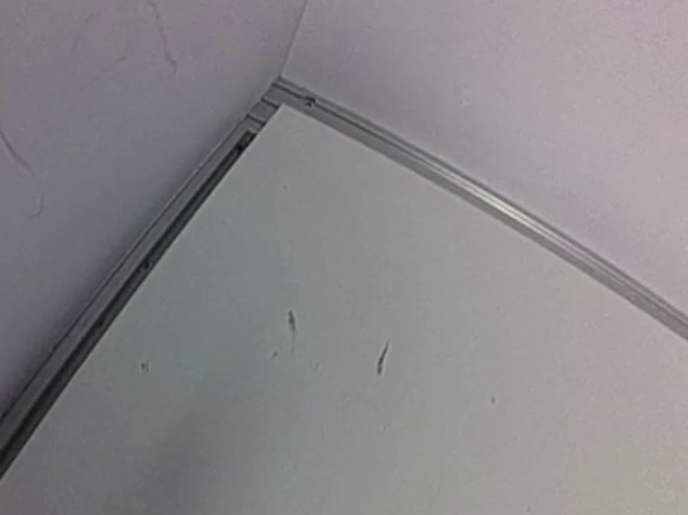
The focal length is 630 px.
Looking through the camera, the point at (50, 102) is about 21 cm away.
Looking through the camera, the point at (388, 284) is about 45 cm away.
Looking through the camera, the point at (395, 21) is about 51 cm away.
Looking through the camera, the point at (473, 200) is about 56 cm away.
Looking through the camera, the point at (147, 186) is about 37 cm away.
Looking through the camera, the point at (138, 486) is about 30 cm away.
